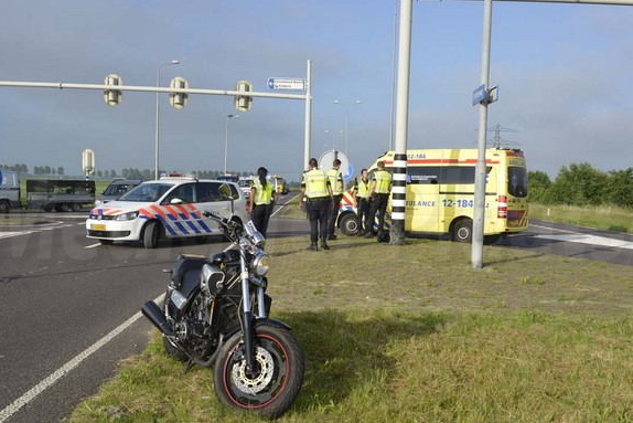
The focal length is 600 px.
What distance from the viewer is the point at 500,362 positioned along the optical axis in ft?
15.8

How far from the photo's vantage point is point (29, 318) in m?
6.84

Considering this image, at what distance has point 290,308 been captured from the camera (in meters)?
6.87

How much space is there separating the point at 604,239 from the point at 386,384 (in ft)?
60.8

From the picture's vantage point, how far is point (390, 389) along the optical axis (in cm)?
432

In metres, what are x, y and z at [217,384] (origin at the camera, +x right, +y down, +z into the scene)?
(-0.62, 1.10, 3.80)

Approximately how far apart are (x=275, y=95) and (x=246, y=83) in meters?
1.33

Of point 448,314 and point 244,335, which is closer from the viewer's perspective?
point 244,335

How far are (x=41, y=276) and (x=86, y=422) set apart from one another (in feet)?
22.4

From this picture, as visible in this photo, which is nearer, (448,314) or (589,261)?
(448,314)

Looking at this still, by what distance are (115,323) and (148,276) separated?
11.2 feet

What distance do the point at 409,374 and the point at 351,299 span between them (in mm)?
3043

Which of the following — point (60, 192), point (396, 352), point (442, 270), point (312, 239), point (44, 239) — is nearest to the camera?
point (396, 352)

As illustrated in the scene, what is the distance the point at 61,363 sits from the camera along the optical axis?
5.14m

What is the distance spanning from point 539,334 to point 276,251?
8.48 meters

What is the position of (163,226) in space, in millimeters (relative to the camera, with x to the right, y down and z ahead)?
(-3671, 373, 14503)

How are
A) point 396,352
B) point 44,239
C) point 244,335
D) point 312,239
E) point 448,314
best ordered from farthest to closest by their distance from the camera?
point 44,239 → point 312,239 → point 448,314 → point 396,352 → point 244,335

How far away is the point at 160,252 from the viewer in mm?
13686

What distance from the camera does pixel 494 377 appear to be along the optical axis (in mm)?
4477

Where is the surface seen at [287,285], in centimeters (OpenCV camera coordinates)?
(-42, 106, 863)

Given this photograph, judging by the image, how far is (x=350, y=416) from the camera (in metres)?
3.83

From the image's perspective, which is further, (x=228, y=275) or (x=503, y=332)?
(x=503, y=332)

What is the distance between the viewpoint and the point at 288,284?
28.6ft
